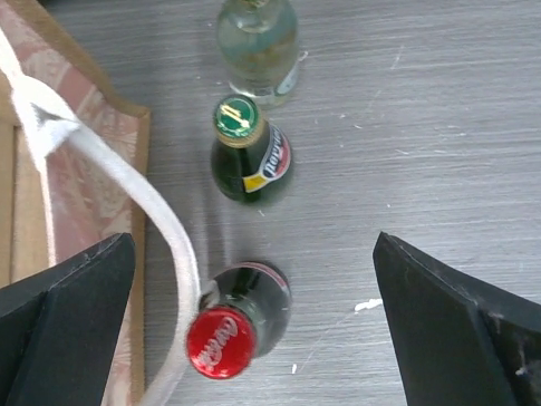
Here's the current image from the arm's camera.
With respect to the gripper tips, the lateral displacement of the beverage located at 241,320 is 0.5 centimetres left.
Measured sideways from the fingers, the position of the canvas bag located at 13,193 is 24.3 centimetres left.
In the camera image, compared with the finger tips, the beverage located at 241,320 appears lower.
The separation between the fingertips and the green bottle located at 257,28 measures 20.0 centimetres.
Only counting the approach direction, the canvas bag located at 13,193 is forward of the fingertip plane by 19.5 centimetres.
